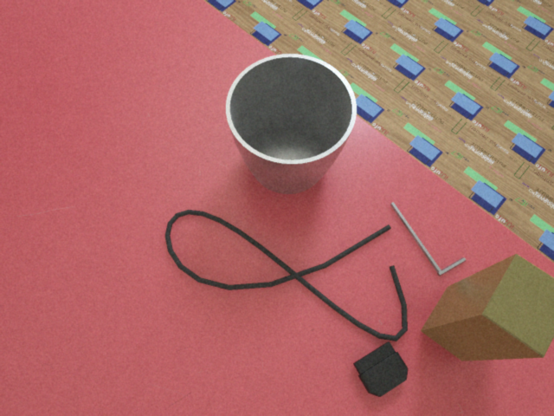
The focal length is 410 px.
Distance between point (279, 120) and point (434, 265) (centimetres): 19cm
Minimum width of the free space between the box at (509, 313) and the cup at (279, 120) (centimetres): 13cm
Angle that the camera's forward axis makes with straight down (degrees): 21 deg
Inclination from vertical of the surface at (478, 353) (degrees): 0 deg
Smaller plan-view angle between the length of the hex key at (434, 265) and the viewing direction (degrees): 29 deg
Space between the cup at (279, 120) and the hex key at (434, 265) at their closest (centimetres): 7cm
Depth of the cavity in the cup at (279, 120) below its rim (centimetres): 8cm
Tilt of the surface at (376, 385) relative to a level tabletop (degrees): 2 deg
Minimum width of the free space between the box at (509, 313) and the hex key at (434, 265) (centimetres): 1cm
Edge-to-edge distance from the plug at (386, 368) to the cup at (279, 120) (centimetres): 14cm
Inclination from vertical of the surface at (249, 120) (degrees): 10 deg
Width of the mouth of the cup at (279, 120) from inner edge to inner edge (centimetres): 9cm
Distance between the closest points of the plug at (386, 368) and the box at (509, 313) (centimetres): 3cm
